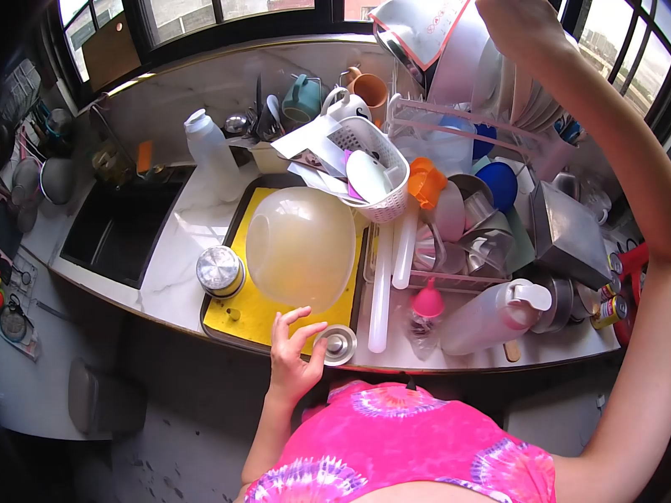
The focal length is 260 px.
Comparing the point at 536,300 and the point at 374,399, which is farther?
the point at 374,399

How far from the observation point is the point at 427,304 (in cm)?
45.2

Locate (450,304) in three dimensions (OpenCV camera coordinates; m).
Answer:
(0.260, 0.122, 0.537)

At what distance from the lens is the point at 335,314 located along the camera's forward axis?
514 mm

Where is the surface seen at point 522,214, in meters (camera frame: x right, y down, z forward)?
(0.408, -0.084, 0.453)

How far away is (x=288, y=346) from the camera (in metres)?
0.30

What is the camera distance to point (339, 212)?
406 mm

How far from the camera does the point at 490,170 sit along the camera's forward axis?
0.50m

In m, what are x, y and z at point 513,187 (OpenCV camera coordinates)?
(0.372, -0.138, 0.437)

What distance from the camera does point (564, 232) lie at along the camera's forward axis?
0.34 meters

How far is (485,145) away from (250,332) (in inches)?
27.48

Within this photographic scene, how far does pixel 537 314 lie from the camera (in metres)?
0.25

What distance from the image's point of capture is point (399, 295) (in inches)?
19.36

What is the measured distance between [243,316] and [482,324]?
460 millimetres

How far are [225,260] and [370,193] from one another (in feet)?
1.11

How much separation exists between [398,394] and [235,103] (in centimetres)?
78.6

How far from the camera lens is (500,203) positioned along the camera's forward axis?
463 mm

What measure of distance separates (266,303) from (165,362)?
3.056ft

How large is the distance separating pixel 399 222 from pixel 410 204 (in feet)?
0.13

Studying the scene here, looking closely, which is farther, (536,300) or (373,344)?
(373,344)
